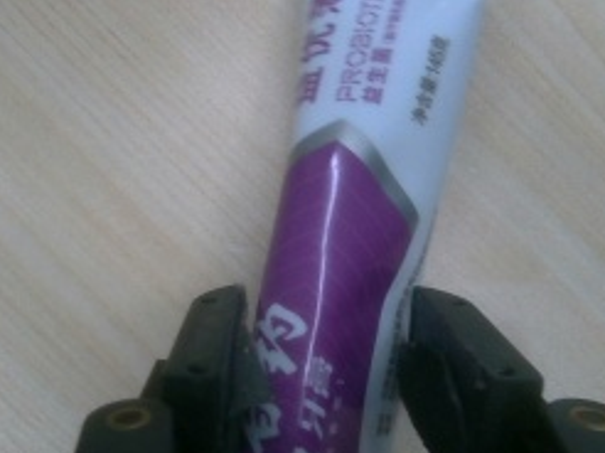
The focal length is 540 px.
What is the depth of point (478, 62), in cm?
12.6
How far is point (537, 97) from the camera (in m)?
0.126
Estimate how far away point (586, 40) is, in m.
0.128
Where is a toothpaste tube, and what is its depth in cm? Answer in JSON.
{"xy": [387, 45], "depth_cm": 10.6}
